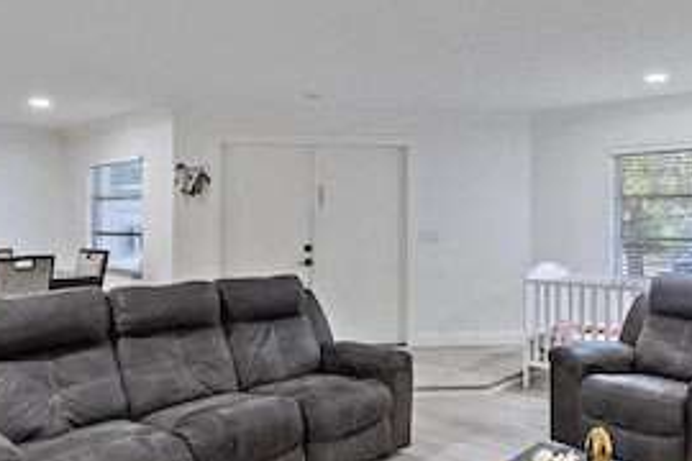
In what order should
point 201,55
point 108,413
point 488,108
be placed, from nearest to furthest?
point 108,413 < point 201,55 < point 488,108

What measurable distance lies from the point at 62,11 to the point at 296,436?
2.49m

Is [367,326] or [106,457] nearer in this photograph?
[106,457]

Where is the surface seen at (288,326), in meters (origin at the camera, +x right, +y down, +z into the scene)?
(-0.31, 0.56, 3.96)

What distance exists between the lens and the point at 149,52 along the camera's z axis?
4.45 metres

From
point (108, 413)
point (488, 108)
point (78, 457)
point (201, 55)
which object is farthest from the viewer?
point (488, 108)

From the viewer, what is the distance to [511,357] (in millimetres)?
6031

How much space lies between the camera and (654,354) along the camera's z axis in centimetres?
364

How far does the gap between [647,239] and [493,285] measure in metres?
1.59

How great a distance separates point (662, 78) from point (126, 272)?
569 cm

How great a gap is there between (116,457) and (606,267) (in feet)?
15.1

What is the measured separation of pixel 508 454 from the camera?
3731 mm

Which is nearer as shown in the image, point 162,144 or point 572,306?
point 572,306

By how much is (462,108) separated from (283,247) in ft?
7.20

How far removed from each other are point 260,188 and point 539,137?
2.80 meters

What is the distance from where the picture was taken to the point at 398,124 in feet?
21.2

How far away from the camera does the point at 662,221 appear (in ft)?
18.1

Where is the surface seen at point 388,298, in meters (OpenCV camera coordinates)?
(0.47, 0.67, 6.62)

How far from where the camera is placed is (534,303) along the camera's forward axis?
529 cm

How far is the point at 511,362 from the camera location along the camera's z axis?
19.0 ft

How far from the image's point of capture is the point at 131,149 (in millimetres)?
7212

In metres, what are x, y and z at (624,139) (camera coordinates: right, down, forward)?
(2.54, -0.83, 5.72)

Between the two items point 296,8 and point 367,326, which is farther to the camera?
point 367,326
